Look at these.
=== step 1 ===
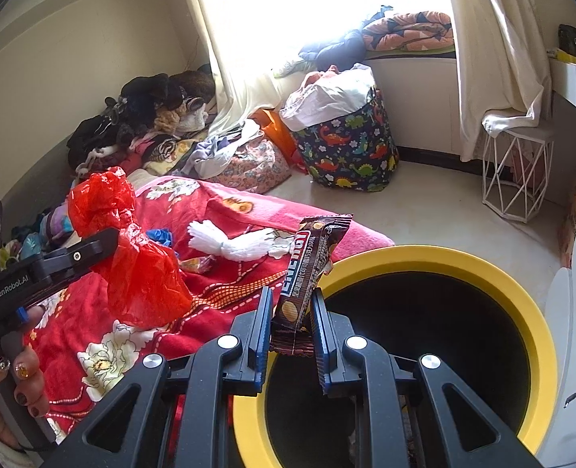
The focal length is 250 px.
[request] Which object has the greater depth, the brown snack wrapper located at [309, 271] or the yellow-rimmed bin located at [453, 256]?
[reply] The yellow-rimmed bin, it's more distant.
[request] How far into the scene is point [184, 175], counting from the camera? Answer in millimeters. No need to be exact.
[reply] About 1551 millimeters from the camera.
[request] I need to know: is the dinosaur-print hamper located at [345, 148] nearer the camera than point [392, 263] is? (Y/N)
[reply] N
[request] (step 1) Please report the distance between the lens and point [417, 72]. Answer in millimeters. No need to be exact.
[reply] Around 926 millimeters.
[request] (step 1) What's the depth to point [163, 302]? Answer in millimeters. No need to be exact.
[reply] 147 millimeters or so.
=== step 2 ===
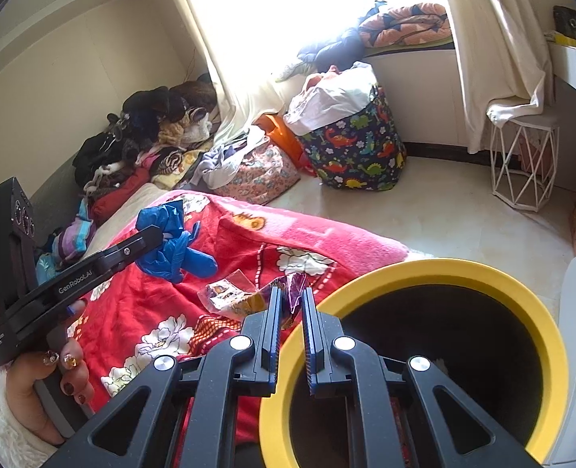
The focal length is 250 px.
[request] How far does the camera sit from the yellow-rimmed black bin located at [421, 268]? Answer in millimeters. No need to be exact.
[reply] Estimated at 221 millimeters.
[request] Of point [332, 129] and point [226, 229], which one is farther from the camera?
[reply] Point [332, 129], I'd say.
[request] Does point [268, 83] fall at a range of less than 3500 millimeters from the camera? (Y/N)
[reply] Y
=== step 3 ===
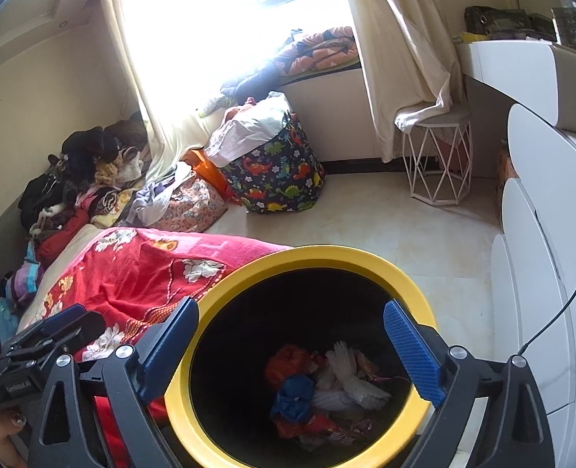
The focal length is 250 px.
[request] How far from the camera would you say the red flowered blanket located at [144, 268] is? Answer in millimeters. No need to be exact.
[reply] Approximately 405 millimeters.
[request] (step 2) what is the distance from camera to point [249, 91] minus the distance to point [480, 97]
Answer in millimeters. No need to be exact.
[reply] Around 878 millimeters, I think.
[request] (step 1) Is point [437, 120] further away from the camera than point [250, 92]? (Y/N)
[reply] N
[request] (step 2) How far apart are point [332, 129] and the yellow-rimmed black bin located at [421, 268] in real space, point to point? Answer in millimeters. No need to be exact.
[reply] ~943 millimeters
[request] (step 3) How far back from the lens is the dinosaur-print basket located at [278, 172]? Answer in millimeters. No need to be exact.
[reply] Its depth is about 1193 millimeters.
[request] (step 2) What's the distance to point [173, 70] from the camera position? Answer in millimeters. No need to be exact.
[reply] Close to 2037 millimeters.
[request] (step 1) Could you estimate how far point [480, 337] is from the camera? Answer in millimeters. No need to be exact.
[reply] Approximately 179 millimeters.
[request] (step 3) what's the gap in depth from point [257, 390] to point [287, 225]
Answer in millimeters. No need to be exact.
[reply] Approximately 990 millimeters.
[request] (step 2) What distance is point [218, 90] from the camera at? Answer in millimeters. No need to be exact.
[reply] Looks like 1621 millimeters.
